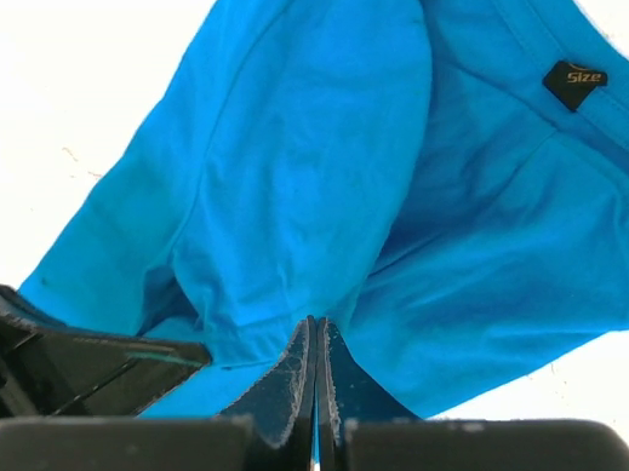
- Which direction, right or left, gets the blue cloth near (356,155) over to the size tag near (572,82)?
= right
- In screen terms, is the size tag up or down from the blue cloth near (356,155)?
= up
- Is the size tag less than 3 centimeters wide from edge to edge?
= Yes.
